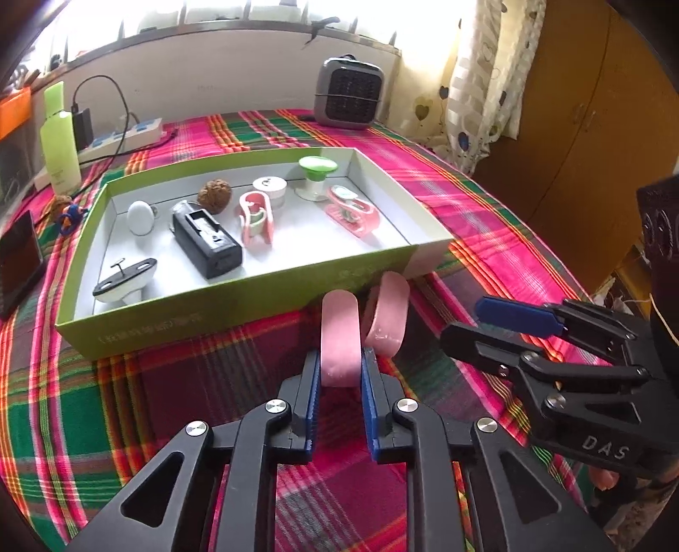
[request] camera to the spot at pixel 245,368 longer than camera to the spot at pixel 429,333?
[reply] nope
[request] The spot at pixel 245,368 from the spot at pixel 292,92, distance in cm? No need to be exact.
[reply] 64
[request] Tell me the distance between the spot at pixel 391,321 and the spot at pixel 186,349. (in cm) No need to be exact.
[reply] 11
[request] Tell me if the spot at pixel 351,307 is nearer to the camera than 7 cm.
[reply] nope
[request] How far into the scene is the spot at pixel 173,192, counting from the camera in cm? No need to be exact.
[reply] 18
